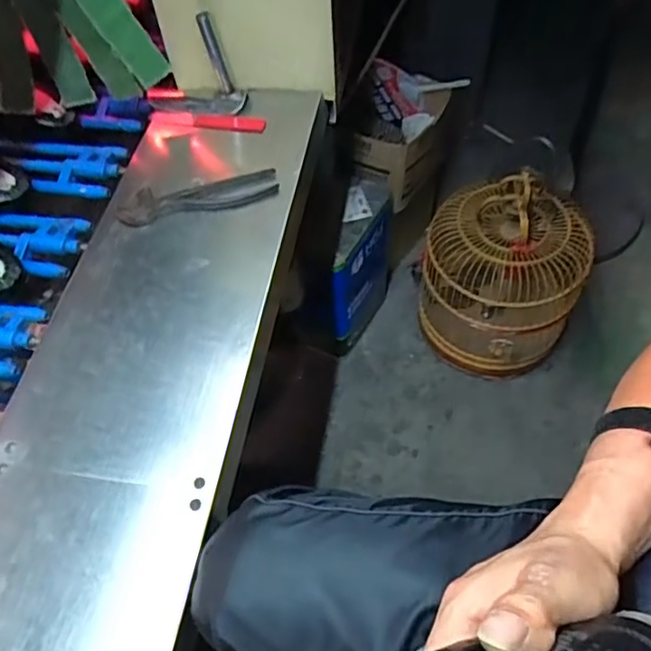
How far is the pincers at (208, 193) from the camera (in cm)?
73.6
